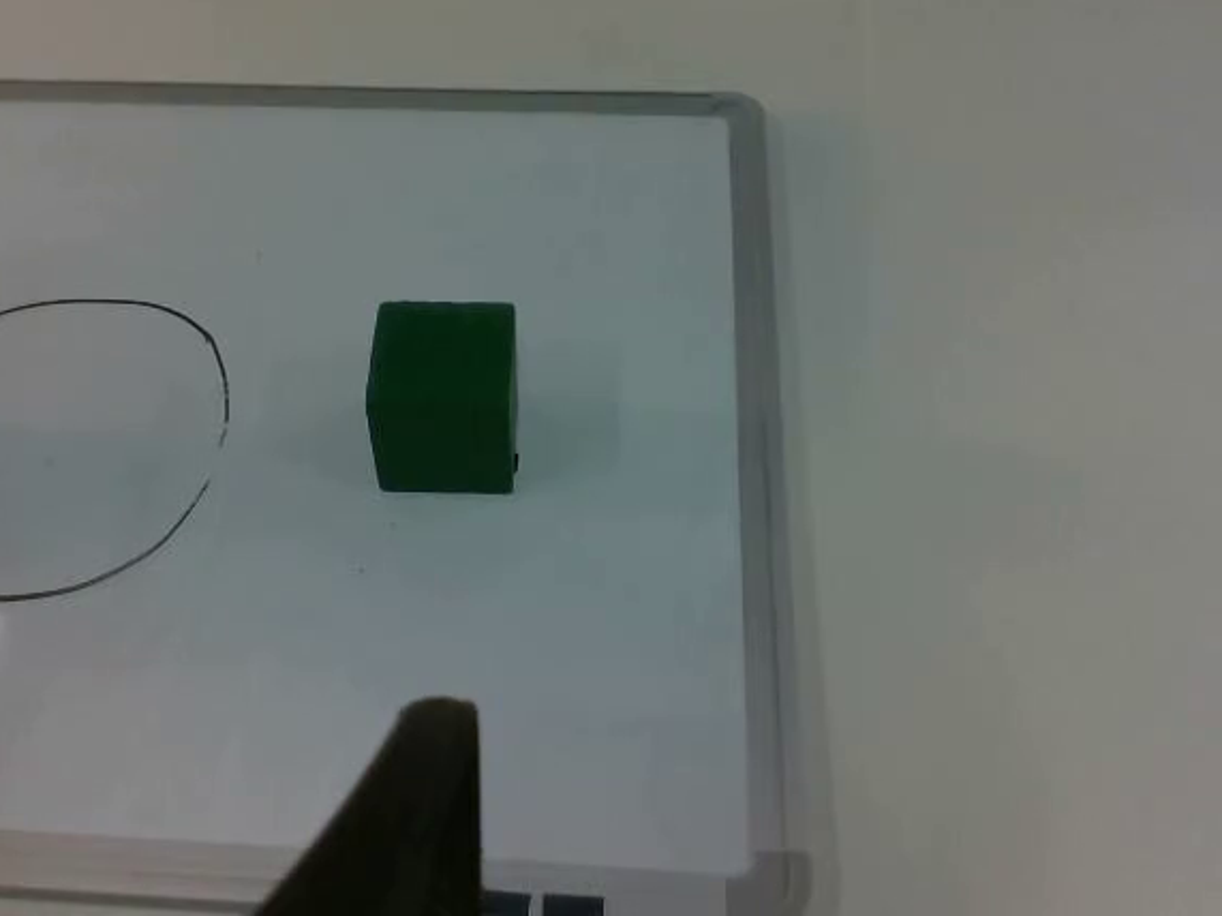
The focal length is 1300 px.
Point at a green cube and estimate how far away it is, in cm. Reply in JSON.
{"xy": [446, 401], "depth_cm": 42.8}
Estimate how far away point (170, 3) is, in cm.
69.1
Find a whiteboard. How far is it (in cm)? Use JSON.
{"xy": [752, 426], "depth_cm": 48.5}
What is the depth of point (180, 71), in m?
0.650
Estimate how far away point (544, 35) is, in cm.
65.9
